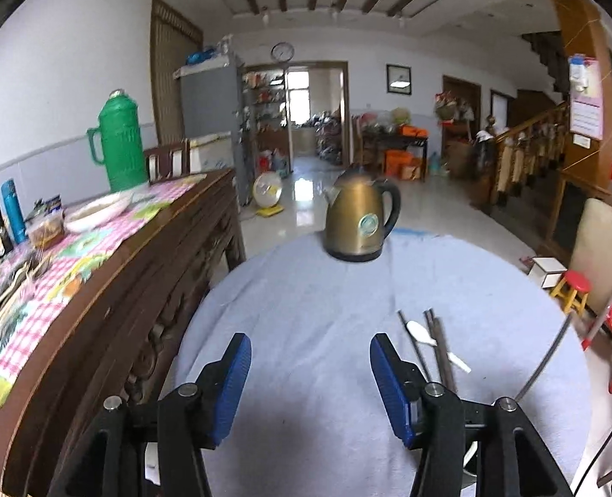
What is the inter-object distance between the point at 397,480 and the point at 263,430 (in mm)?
198

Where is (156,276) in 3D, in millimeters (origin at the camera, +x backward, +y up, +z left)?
(-408, -44, 261)

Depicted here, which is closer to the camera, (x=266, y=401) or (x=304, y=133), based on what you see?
(x=266, y=401)

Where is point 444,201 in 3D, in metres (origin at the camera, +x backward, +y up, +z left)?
(-3.223, 0.677, -1.885)

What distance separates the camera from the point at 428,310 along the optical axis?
50.1cm

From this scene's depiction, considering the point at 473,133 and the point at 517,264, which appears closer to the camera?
the point at 517,264

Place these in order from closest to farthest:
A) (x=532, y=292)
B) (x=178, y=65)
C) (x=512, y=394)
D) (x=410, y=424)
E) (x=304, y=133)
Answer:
(x=410, y=424)
(x=512, y=394)
(x=532, y=292)
(x=178, y=65)
(x=304, y=133)

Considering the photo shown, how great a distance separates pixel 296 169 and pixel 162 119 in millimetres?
2925

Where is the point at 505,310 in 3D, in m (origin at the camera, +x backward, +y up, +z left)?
(-0.477, -0.133, -0.469)

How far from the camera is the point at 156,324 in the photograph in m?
0.410

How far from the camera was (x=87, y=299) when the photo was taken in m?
0.240

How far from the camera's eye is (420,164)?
13.606 feet

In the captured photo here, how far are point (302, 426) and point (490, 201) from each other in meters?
3.595

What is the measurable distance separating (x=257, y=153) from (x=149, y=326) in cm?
407.4

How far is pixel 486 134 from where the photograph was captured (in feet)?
8.061

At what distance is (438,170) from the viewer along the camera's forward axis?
14.909ft

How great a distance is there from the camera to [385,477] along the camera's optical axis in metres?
0.226

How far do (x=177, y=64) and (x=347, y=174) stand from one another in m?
3.017

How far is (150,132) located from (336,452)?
262.5 centimetres

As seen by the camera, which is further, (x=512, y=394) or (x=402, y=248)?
(x=402, y=248)

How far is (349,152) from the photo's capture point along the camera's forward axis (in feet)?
15.460

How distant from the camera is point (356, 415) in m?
0.318

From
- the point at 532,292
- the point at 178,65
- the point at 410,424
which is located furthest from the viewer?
the point at 178,65
